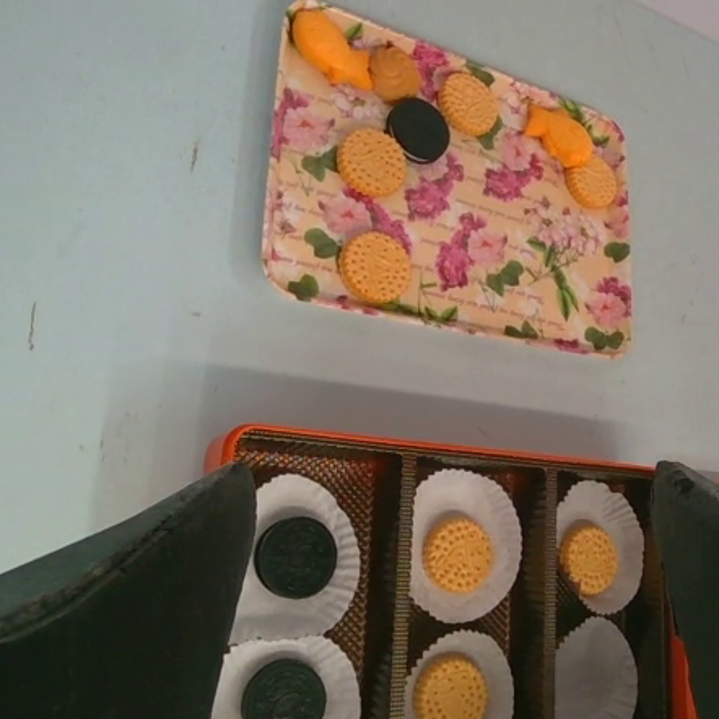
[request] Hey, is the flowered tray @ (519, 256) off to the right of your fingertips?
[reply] Yep
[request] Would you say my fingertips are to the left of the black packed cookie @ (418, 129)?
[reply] Nope
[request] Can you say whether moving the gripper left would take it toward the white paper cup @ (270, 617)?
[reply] Yep
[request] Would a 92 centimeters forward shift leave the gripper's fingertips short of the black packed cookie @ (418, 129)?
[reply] Nope
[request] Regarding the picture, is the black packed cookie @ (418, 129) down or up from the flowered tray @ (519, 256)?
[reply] up
